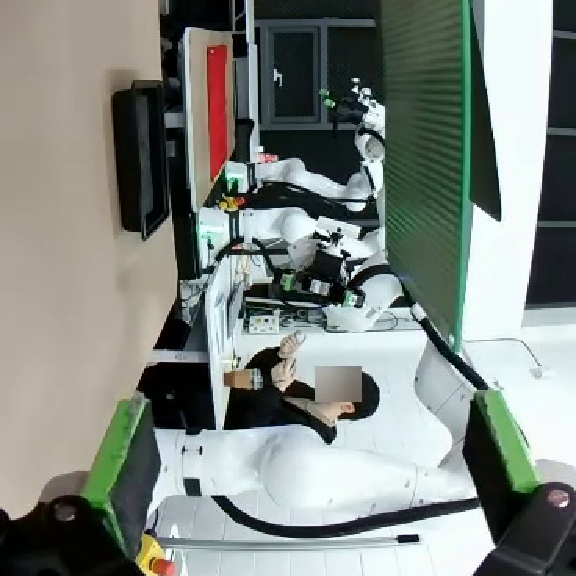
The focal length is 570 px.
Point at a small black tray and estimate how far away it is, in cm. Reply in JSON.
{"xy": [136, 107], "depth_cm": 62.5}
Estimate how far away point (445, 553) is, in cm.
287.9
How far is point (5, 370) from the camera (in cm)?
35.2
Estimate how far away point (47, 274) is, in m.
0.436
